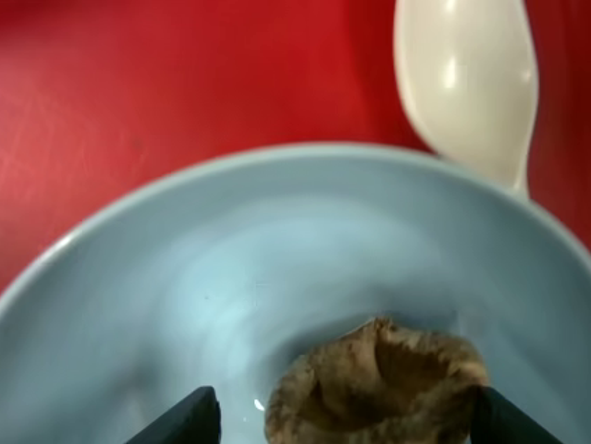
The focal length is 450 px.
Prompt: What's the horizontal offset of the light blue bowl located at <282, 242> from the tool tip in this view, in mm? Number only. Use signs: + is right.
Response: -15

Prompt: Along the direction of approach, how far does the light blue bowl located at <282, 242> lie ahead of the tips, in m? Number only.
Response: 0.028

